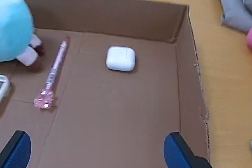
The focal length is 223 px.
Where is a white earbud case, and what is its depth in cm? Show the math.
Position in the image: (120, 59)
Opposite edges: (106, 58), (136, 60)
Size in pixels = √((136 - 106)² + (60 - 58)²) = 30 px
True size ≈ 4.6 cm
Depth = focal length · true size / size in pixels = 223 · 4.6 / 30 = 34.2 cm
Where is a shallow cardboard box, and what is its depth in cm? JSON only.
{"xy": [186, 30], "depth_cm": 32.2}
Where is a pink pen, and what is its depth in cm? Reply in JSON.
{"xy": [54, 73], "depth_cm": 33.0}
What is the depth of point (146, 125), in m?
0.280
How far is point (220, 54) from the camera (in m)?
0.381
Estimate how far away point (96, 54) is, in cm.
36.8
